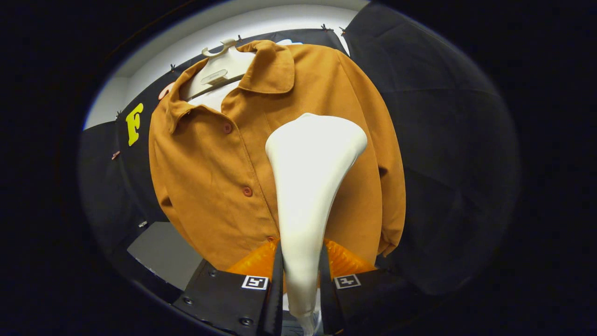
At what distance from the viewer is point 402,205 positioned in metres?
0.232

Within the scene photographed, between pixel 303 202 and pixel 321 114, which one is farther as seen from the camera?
pixel 321 114

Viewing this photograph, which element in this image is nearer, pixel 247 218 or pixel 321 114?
pixel 321 114

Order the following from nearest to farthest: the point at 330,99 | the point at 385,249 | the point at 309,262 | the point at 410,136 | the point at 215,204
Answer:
the point at 309,262
the point at 330,99
the point at 215,204
the point at 385,249
the point at 410,136

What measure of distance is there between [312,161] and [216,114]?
0.516ft

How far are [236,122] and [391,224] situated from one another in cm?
32.9

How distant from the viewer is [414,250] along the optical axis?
0.466 meters

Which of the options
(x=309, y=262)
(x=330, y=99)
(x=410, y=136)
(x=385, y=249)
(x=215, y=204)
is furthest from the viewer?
(x=410, y=136)

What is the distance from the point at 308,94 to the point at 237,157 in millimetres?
138

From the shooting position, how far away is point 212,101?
6.79 inches

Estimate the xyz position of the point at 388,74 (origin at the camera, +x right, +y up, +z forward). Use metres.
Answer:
(0.413, 0.541, 0.475)

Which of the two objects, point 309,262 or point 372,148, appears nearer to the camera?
point 309,262

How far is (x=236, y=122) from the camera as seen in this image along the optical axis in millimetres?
181

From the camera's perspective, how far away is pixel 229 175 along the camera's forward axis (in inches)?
8.21

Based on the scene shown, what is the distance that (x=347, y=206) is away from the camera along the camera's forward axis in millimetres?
215

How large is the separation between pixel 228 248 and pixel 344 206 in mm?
244

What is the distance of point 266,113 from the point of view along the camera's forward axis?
7.13 inches

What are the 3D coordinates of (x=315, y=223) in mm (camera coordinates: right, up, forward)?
(11, -44, 112)

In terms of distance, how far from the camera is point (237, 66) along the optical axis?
0.536 feet

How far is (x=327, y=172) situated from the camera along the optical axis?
0.393 feet

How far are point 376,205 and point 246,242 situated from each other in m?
0.235

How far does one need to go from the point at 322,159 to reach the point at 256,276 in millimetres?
111

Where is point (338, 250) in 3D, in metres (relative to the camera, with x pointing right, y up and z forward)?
(0.030, -0.072, 0.107)
